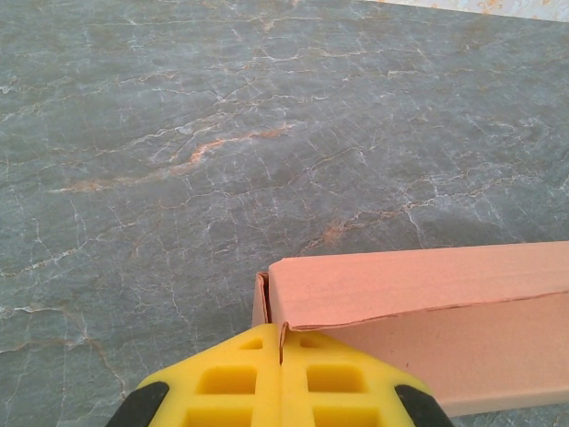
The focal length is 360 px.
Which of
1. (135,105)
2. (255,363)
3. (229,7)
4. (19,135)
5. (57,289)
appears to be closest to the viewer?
(255,363)

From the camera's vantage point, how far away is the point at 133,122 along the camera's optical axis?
27.5 cm

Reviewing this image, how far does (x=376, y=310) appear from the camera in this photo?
0.087 meters

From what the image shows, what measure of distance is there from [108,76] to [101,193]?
0.127 meters

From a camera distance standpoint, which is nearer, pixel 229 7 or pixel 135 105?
pixel 135 105

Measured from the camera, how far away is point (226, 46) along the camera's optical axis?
1.152 ft

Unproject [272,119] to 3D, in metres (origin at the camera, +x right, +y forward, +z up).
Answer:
(-0.010, 0.299, 0.078)

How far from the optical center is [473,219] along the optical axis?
0.878 ft

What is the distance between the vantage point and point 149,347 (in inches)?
7.32

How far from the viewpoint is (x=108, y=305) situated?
19.5 cm

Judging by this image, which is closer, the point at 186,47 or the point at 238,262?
the point at 238,262

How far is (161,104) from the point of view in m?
0.291

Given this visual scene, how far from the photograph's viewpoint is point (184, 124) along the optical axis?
0.922 feet

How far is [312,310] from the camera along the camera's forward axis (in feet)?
0.282

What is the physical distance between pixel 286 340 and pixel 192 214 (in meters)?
0.168

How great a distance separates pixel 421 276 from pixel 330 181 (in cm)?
17.1

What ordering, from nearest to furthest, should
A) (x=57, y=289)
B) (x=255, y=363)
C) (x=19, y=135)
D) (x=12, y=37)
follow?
(x=255, y=363) < (x=57, y=289) < (x=19, y=135) < (x=12, y=37)

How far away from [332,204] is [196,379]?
201 mm

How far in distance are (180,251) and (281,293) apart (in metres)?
0.142

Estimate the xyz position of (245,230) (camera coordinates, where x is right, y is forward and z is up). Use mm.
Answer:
(-25, 234, -11)

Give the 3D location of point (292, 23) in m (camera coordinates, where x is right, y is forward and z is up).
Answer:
(0.008, 0.393, 0.208)

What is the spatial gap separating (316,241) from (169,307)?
0.323 ft

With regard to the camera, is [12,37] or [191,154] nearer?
[191,154]
